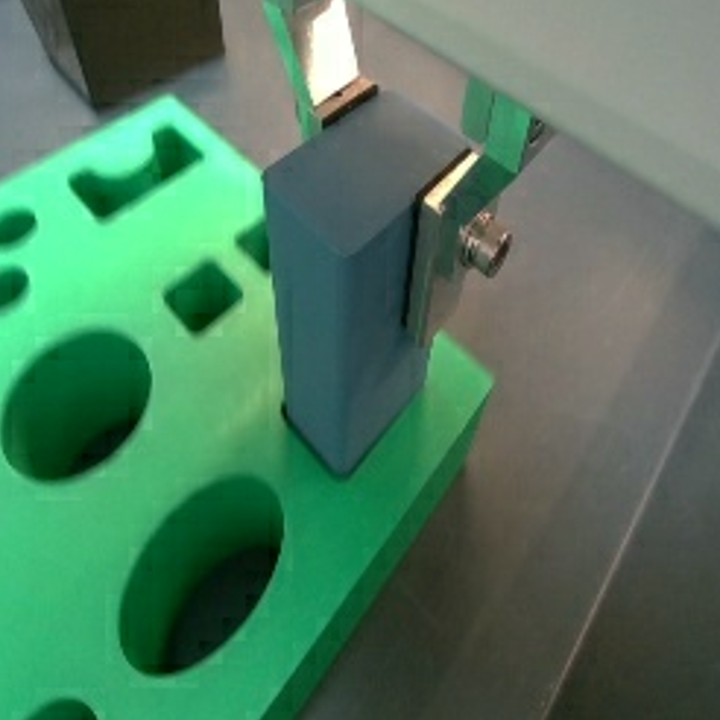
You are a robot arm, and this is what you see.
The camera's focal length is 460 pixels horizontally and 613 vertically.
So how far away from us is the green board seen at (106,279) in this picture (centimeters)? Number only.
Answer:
19.7
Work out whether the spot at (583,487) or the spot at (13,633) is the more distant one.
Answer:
spot at (583,487)
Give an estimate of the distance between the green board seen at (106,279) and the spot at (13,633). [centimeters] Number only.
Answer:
11.0
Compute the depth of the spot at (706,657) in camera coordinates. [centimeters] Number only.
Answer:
13.6
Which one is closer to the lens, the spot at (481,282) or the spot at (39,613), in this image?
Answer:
spot at (39,613)
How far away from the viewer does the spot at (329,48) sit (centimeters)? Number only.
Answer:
12.3
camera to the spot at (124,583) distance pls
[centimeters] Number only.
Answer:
13.8
